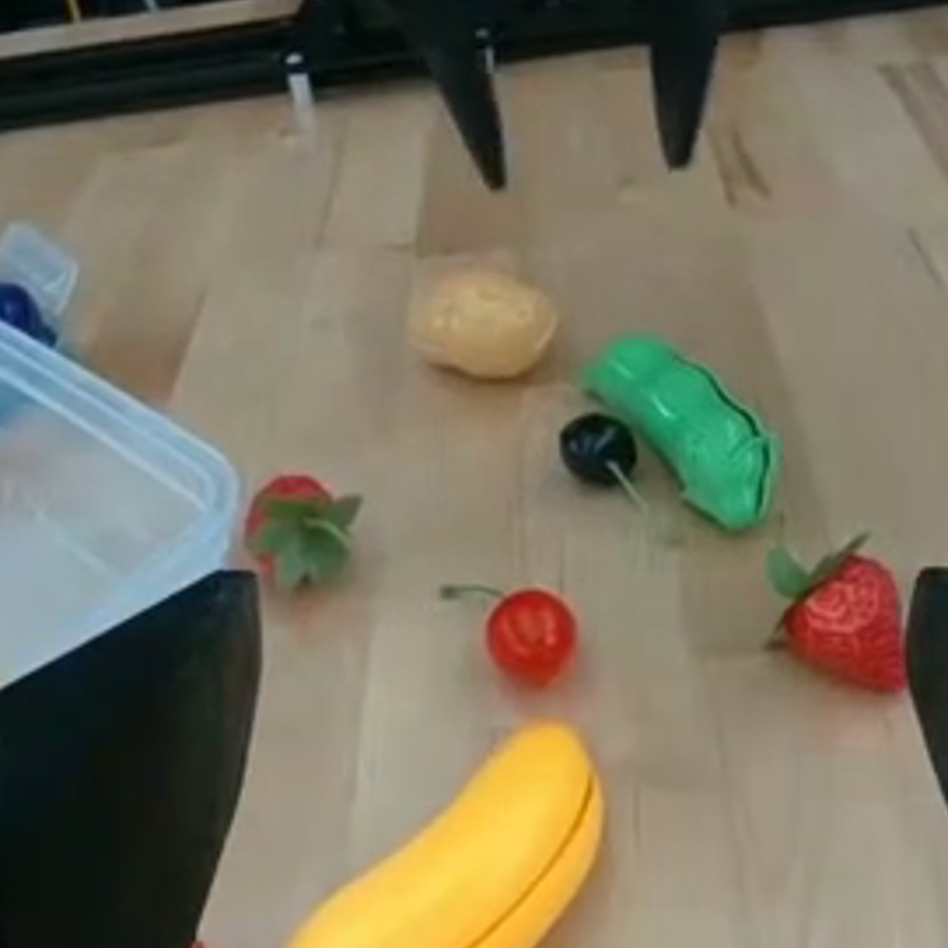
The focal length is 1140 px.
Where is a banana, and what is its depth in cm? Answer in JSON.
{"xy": [428, 928], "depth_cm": 24.0}
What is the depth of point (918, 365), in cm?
40.0
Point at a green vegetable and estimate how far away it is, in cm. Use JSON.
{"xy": [645, 383], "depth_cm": 37.5}
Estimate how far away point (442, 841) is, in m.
0.253
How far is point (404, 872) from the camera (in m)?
0.249
